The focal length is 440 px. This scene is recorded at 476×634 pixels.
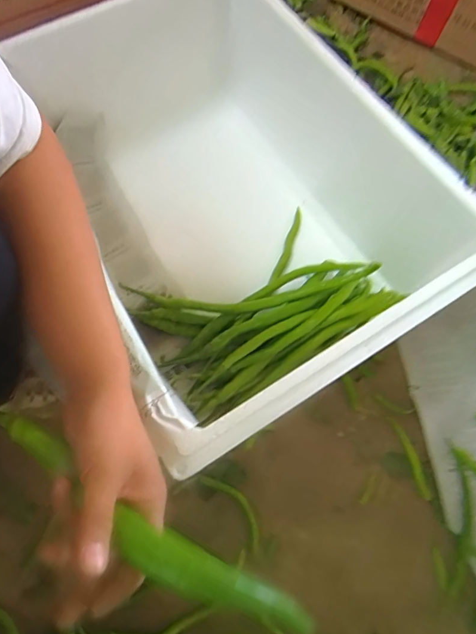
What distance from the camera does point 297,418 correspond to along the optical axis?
2.115 ft

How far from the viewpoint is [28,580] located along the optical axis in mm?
539

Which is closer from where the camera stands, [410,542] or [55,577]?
[55,577]

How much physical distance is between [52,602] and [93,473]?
0.37 meters

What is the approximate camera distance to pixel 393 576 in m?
0.60

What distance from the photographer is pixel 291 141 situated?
0.69 metres

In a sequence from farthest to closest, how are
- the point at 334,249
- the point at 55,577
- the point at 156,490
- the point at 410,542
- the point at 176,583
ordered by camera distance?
the point at 334,249, the point at 410,542, the point at 55,577, the point at 156,490, the point at 176,583

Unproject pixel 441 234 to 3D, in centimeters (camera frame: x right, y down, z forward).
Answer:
(24.3, -10.3, 55.1)

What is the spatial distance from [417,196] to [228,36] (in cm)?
38.5

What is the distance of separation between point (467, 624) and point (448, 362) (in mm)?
333

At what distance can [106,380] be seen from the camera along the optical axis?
321mm

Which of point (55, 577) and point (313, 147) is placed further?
point (313, 147)

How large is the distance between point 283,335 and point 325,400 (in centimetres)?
12.8

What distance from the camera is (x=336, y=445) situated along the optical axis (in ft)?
2.13

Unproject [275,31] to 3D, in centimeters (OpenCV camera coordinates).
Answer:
(5.0, -39.4, 57.7)

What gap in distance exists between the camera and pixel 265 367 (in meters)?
0.58

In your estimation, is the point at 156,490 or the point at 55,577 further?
the point at 55,577

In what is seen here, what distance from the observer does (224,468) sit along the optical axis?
609 millimetres

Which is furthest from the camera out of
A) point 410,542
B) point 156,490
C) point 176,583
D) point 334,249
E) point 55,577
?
point 334,249

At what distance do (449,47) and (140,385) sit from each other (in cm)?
102.1

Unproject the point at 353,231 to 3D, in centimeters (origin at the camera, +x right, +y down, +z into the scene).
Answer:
(17.7, -13.7, 69.8)

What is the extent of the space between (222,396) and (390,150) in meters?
0.37

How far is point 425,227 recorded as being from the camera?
569 mm
